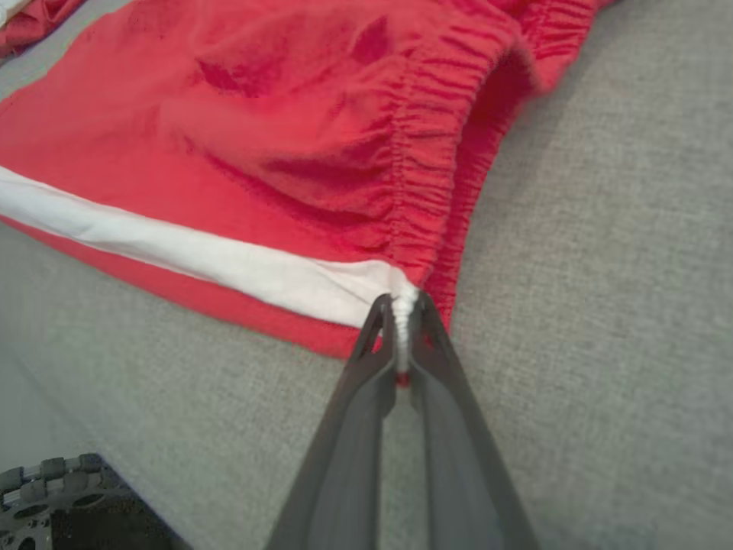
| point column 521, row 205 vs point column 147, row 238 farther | Point column 147, row 238 |
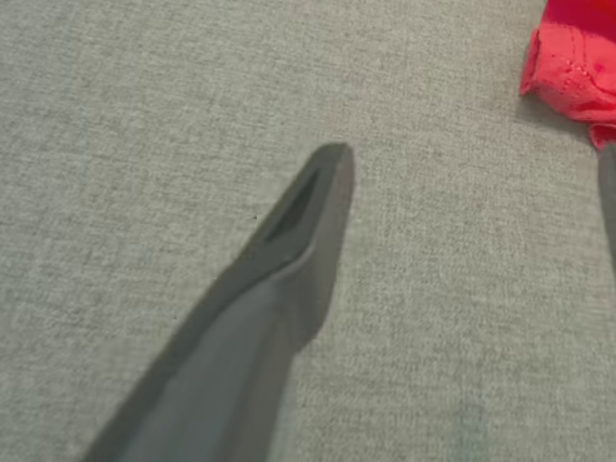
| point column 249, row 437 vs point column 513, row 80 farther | Point column 513, row 80 |
